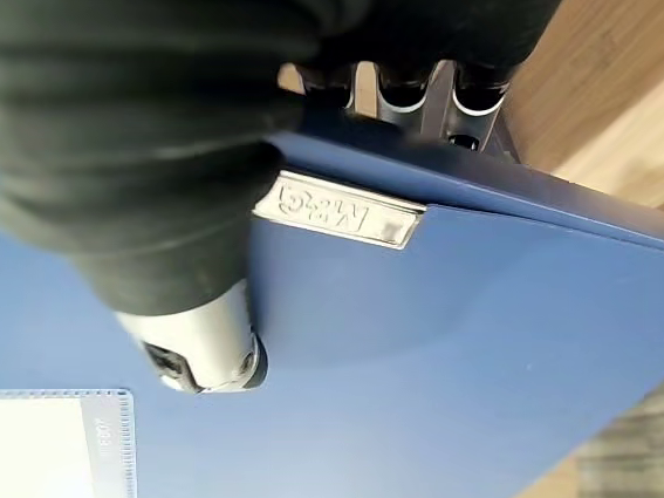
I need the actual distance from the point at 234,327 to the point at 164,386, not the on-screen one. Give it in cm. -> approx. 5.4 cm
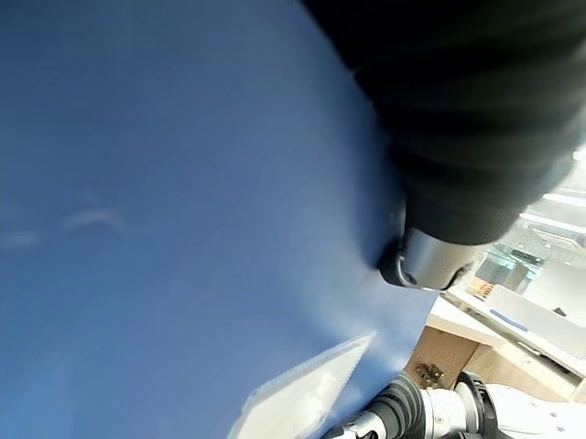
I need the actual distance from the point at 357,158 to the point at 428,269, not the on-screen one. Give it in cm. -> approx. 3.8 cm
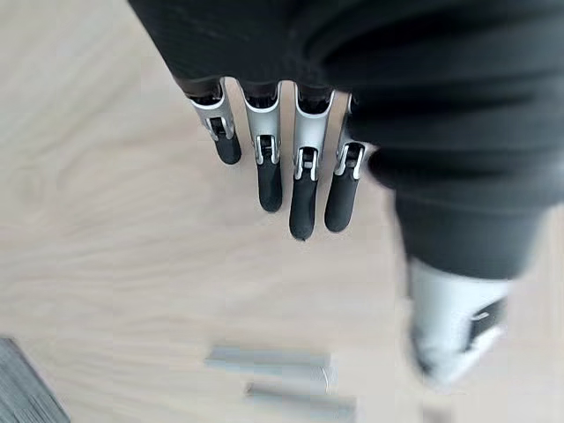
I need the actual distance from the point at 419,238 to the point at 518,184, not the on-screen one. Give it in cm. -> approx. 2.1 cm
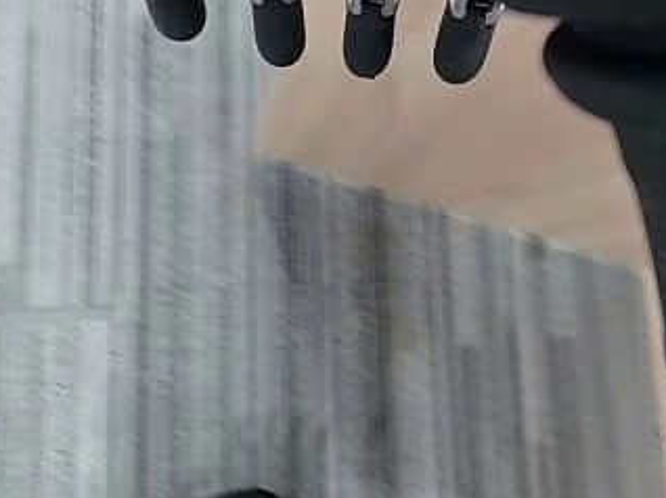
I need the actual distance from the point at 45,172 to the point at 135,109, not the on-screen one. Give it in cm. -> approx. 9.8 cm
